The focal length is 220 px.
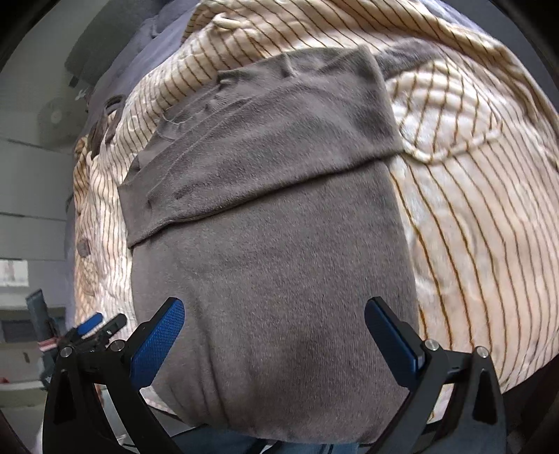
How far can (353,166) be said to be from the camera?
170 mm

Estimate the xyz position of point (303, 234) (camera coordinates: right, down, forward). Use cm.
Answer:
(2.4, -0.3, 18.2)

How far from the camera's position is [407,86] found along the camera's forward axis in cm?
15.0

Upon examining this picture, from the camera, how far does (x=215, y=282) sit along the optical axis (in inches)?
8.41

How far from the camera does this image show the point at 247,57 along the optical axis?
0.231 meters

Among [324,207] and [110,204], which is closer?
[324,207]

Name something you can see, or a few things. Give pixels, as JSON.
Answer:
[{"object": "striped blanket", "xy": [472, 210]}]

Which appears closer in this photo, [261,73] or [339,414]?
[339,414]

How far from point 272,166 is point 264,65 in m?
0.165

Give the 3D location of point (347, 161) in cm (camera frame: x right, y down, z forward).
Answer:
(6.2, -6.6, 17.0)

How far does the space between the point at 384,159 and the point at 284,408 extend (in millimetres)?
240

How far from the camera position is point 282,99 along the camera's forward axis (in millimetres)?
211

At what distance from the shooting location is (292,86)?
0.677ft

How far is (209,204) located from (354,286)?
0.583ft

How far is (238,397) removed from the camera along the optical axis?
0.559 feet

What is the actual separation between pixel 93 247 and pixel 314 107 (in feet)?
1.967

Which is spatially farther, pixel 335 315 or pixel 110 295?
pixel 110 295

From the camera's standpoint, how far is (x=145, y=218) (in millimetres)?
309
